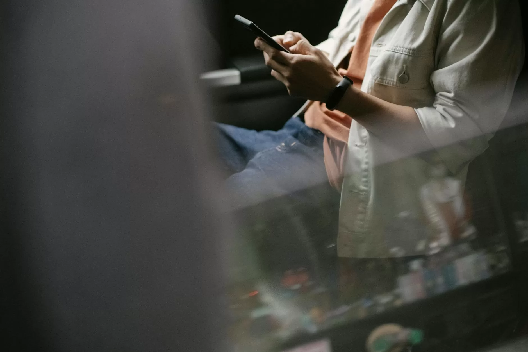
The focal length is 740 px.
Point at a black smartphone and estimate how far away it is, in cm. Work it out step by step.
Pixel: (259, 33)
Edges: (235, 15), (290, 53)
Span in pixels = sqrt((290 - 235)^2 + (53 - 15)^2) = 67 px
True span: about 11.3 cm
Distance = focal length * true span / span in pixels = 740 * 11.3 / 67 = 124.8 cm
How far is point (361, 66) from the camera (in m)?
1.310
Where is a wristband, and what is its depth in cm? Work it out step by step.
Pixel: (338, 93)
Edges: (327, 108), (348, 78)
Span in pixels = sqrt((348 - 327)^2 + (108 - 78)^2) = 37 px
True span: about 6.0 cm
Distance = focal length * true span / span in pixels = 740 * 6.0 / 37 = 120.0 cm
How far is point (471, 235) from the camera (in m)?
1.259
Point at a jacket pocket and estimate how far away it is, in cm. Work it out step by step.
Pixel: (403, 68)
Edges: (370, 68), (434, 67)
Span in pixels = sqrt((434 - 370)^2 + (68 - 67)^2) = 64 px
True span: about 10.3 cm
Distance = focal length * true span / span in pixels = 740 * 10.3 / 64 = 119.1 cm
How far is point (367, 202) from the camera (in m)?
1.227
